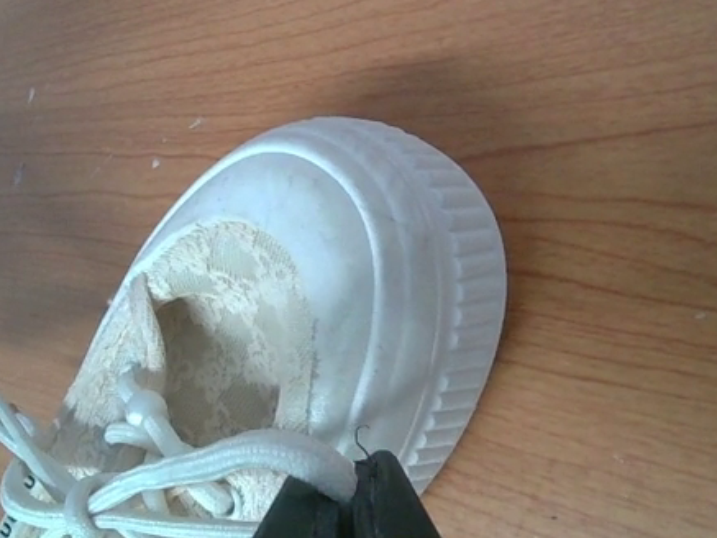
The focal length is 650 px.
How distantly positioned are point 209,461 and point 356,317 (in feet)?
0.13

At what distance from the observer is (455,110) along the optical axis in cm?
17.5

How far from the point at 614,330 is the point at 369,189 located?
6.5 cm

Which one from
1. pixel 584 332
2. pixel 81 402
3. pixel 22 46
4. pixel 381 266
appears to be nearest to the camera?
pixel 381 266

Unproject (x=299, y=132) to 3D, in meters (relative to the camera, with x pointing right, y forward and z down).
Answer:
(-0.013, 0.145, -0.031)

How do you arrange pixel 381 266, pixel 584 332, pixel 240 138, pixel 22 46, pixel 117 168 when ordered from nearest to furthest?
1. pixel 381 266
2. pixel 584 332
3. pixel 240 138
4. pixel 117 168
5. pixel 22 46

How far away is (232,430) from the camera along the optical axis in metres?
0.16

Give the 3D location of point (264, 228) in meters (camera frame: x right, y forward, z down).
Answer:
(-0.020, 0.139, -0.009)

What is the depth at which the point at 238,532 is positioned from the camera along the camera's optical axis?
130 mm

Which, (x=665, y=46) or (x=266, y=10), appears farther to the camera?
(x=266, y=10)

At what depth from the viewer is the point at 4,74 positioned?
12.46 inches

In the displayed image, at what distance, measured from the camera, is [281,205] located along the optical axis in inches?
5.37

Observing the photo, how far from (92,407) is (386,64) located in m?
0.13

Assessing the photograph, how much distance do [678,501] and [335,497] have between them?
3.58 inches

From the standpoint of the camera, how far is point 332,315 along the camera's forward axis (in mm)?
129

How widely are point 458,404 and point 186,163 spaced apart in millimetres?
139

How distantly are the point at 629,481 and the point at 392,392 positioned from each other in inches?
2.25

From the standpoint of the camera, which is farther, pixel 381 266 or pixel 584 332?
pixel 584 332

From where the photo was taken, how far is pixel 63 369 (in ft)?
0.85

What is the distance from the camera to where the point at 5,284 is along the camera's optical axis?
29.3cm

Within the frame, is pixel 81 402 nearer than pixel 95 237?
Yes

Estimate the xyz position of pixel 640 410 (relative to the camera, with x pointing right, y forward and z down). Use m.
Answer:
(0.062, 0.142, 0.031)

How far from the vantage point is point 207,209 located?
15.1 centimetres
